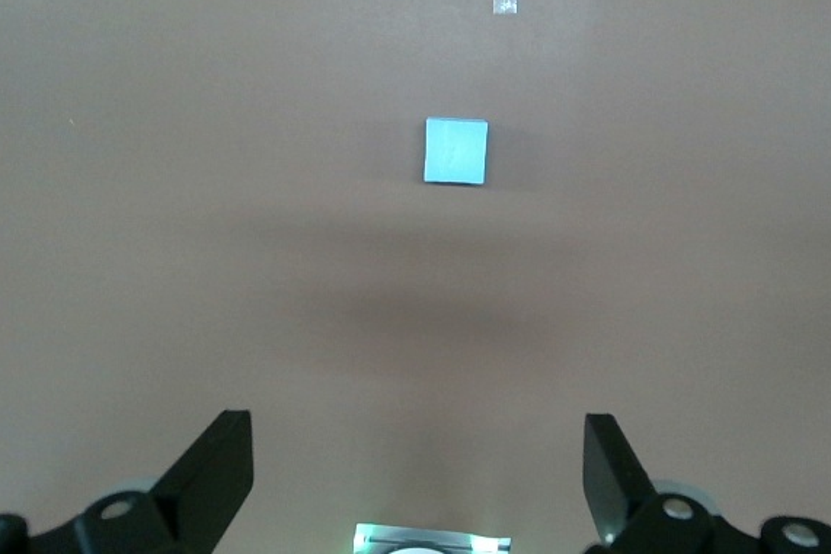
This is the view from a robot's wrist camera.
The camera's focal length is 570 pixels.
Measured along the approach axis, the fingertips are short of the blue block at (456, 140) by 40.1cm.
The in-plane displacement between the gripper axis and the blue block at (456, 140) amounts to 1.0cm right and 9.7cm up.
